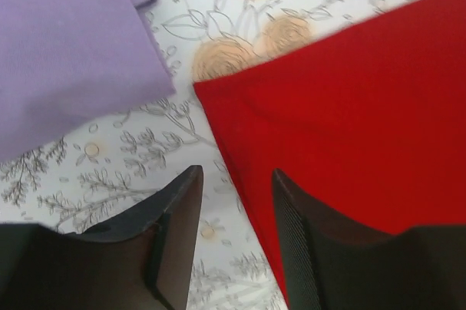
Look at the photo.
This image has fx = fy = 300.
Prompt: Estimate how far the red cloth at pixel [371, 115] sits to the left or right of the gripper tips.
Response: Right 8.2 cm.

Prompt: Along the gripper's pointing direction, would the floral table cloth at pixel [236, 9] lie beyond a 5 cm advance?
Response: Yes.

Prompt: How much reach is still needed along the approach axis to get level with the red cloth at pixel [371, 115]?
Response: 4.4 cm.

